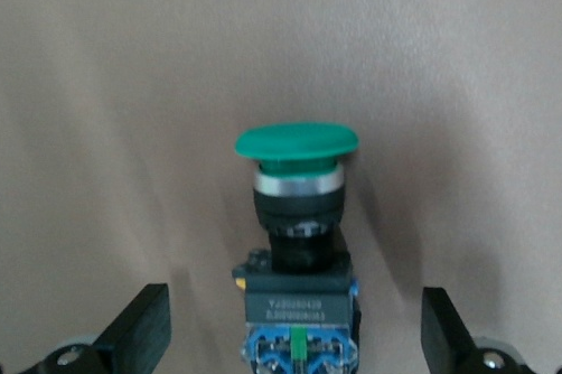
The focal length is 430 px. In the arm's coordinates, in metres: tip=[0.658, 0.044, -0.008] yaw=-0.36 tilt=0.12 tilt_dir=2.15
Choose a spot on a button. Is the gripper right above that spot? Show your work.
Button: pixel (298, 240)
Spot straight below the gripper: (300, 298)
Offset right in the image ≈ 0.005 m
Offset up in the image ≈ 0.032 m
Image right, in the arm's axes = (cos(yaw), sin(yaw)) = (cos(-0.36), sin(-0.36)) = (0.936, -0.352)
Image up, in the arm's axes = (-sin(yaw), cos(yaw)) = (0.352, 0.936)
Move = offset right * image right + offset up * image up = 0.005 * (0.936, -0.352) + 0.032 * (0.352, 0.936) = (0.016, 0.028) m
New position = tip + move = (0.658, 0.044) + (0.016, 0.028) = (0.674, 0.072) m
Length of the move = sqrt(0.016^2 + 0.028^2) = 0.032 m
Lined up (within 0.02 m)? 0.032 >= 0.02, so no
